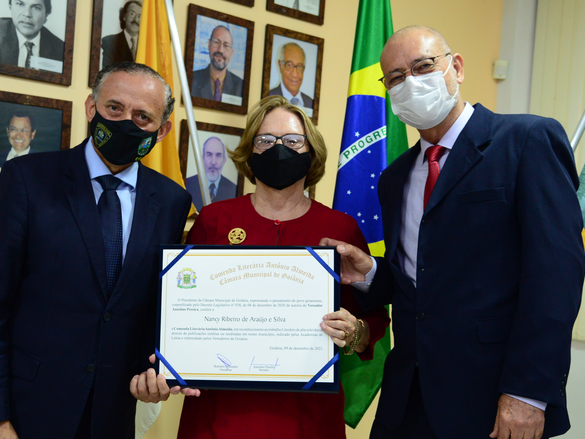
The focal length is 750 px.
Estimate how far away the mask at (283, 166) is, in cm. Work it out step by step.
Endpoints: (248, 162), (311, 162)
Actual size: about 15.5 cm
Apparent size = 311 - 248 = 63 px
Distance = focal length * actual size / apparent size = 750 * 15.5 / 63 = 184.5 cm
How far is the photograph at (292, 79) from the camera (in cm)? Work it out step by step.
Endpoints: (319, 37), (313, 123)
Actual size: about 34.2 cm
Apparent size = sqrt((319 - 313)^2 + (123 - 37)^2) = 86 px
Distance = focal length * actual size / apparent size = 750 * 34.2 / 86 = 298.3 cm
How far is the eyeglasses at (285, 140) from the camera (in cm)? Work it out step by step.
Endpoints: (253, 141), (305, 141)
Actual size: about 13.0 cm
Apparent size = 305 - 253 = 52 px
Distance = focal length * actual size / apparent size = 750 * 13.0 / 52 = 187.5 cm
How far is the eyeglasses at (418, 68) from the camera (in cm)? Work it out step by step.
Endpoints: (381, 82), (450, 53)
Actual size: about 16.1 cm
Apparent size = sqrt((450 - 381)^2 + (82 - 53)^2) = 75 px
Distance = focal length * actual size / apparent size = 750 * 16.1 / 75 = 161.0 cm
